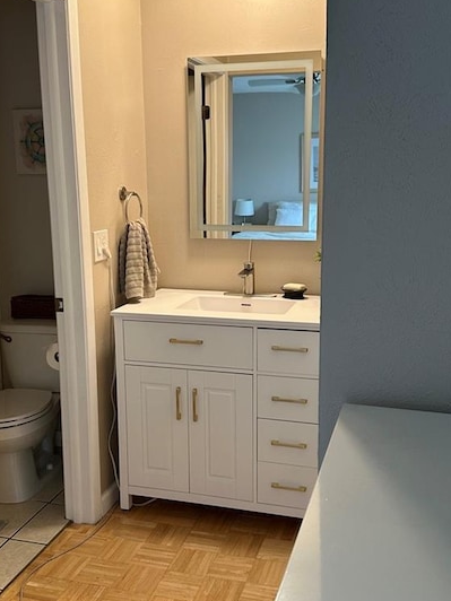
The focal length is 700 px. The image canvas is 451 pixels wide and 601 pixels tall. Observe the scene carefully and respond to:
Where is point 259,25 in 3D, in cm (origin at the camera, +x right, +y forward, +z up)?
(14, 298, 117)

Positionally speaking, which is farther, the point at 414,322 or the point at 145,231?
the point at 145,231

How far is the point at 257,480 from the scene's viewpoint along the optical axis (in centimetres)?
279

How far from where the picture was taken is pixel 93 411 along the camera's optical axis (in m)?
2.82

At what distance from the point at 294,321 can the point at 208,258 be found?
75 centimetres

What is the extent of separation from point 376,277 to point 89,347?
1.61 m

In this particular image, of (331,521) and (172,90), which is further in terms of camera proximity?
(172,90)

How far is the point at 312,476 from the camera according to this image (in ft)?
8.88

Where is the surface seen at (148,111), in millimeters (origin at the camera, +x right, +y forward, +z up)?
(-347, 3171, 855)

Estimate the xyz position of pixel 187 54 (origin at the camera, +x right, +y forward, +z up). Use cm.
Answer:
(-17, 309, 108)

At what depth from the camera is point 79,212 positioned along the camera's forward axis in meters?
2.61

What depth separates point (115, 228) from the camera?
295 cm

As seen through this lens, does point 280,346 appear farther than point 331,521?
Yes

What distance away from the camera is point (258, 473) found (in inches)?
110

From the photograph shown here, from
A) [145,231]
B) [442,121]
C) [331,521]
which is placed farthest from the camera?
[145,231]

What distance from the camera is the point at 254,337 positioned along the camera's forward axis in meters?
2.68

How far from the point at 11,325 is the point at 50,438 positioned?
584mm

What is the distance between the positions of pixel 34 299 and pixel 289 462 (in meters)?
1.45

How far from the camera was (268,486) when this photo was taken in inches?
110

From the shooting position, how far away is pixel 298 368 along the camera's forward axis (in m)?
2.66

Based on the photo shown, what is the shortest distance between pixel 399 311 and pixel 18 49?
2.52m

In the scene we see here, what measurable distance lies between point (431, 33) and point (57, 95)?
160 centimetres

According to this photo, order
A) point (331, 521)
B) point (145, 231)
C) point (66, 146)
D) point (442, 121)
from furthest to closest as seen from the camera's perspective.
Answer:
1. point (145, 231)
2. point (66, 146)
3. point (442, 121)
4. point (331, 521)
